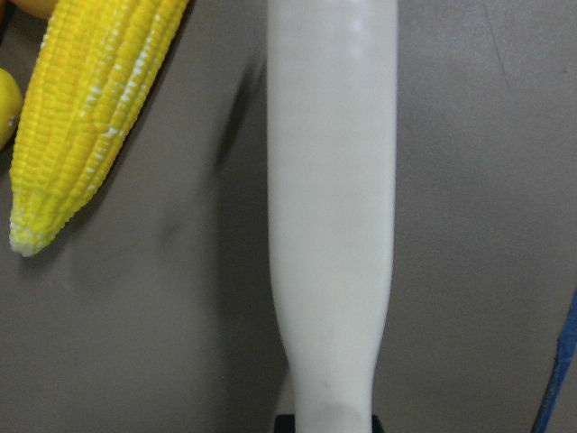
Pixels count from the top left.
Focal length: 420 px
Distance of the surface at (327, 167) from the lens in inches?
Answer:
4.5 inches
Could you estimate how far the surface at (119, 303) is from the camera in inches?
Answer:
9.0 inches
Estimate the distance from the camera to the surface at (77, 291). I need it in inches.
Answer:
9.1 inches
When you look at this photo, can you tell me which of the two, the surface at (128, 354) or the surface at (334, 172), is positioned farther away from the camera that took it?
Answer:
The surface at (128, 354)
Looking at this photo, is the surface at (108, 410) farther from the camera than the surface at (328, 234)? True or false?
Answer:
True
